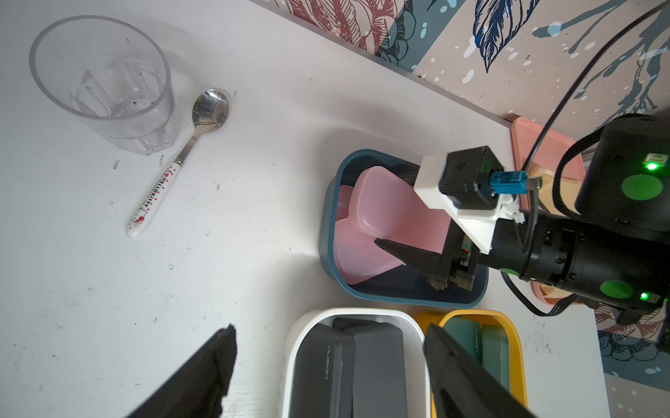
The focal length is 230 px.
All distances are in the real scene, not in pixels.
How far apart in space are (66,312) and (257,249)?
0.560 ft

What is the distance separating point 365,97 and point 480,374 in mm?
389

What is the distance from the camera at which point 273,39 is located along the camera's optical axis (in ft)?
1.137

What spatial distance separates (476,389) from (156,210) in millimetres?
292

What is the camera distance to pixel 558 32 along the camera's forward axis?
0.406m

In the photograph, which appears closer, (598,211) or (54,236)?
(598,211)

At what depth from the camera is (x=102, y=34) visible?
0.633 feet

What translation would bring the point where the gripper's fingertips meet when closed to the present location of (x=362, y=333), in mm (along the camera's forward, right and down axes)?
(160, 34, 81)

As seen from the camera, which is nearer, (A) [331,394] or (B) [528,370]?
(A) [331,394]

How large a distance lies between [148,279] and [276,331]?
0.143 meters

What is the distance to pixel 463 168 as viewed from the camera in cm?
14.3

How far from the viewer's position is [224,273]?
0.264 meters

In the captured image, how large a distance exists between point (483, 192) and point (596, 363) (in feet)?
2.211

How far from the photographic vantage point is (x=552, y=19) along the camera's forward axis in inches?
15.30

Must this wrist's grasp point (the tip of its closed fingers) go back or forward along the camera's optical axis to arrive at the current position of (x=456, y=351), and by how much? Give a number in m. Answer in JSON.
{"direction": "back", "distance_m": 0.018}

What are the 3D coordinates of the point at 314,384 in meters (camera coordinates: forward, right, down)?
(0.231, -0.016, 0.167)

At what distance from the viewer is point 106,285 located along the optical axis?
0.224 meters

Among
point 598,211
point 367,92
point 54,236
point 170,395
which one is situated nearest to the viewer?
point 170,395

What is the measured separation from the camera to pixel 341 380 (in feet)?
0.761

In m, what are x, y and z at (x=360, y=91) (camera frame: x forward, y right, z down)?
(0.391, 0.049, -0.176)

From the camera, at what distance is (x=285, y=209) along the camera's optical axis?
0.304 metres

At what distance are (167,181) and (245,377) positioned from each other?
214mm

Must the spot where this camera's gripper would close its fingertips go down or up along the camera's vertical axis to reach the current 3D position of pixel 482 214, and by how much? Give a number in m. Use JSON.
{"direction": "up", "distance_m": 0.045}

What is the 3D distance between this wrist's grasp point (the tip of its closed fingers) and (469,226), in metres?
0.124

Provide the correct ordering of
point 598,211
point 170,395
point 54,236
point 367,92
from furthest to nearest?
point 367,92
point 54,236
point 598,211
point 170,395

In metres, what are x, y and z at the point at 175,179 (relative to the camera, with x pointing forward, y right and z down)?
(0.264, -0.174, -0.026)

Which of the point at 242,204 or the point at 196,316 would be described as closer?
the point at 196,316
